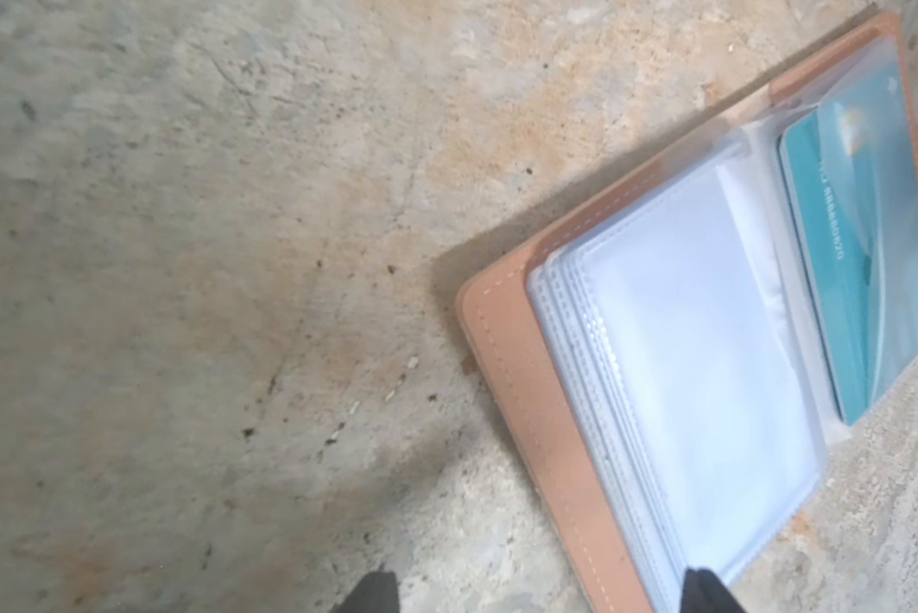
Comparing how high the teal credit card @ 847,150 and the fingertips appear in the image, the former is higher.
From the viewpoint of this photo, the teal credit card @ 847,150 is 0.166 m away.
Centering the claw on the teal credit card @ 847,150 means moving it 0.087 m right and 0.040 m up.
